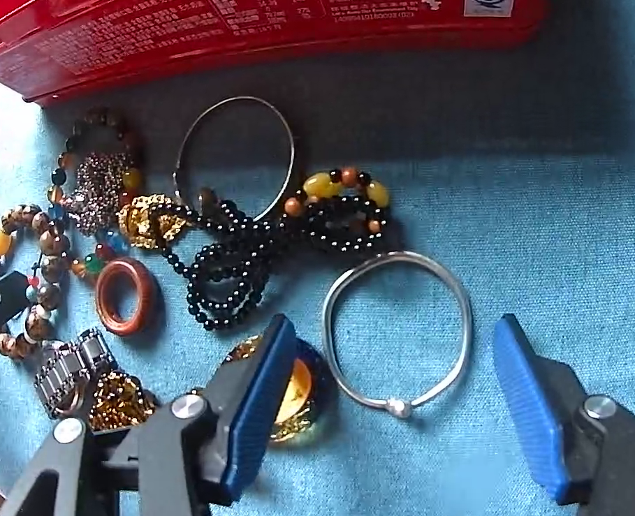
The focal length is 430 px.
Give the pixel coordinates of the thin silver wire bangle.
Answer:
[399, 332]

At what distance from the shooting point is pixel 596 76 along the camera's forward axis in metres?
0.11

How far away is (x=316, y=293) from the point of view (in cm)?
13.5

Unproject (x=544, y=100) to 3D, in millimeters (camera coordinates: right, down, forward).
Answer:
(73, -51, 118)

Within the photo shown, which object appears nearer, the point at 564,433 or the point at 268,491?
the point at 564,433

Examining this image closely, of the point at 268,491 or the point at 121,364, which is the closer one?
the point at 268,491

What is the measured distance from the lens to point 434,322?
0.12 metres

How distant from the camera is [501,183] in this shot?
12.1 cm

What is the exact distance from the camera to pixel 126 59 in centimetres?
14.4

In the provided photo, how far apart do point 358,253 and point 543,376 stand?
0.220 ft

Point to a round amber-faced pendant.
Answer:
(300, 392)

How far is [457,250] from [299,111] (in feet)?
0.23

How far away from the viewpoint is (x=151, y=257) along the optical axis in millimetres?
154

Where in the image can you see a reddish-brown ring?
(126, 297)

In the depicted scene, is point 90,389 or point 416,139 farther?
point 90,389

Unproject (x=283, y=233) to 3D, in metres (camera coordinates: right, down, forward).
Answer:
(-0.010, -0.007, 0.127)

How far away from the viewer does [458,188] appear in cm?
12.5

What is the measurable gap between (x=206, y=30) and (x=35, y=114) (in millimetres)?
134

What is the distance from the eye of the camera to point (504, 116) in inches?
4.81

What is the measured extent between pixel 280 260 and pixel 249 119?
5.2 centimetres
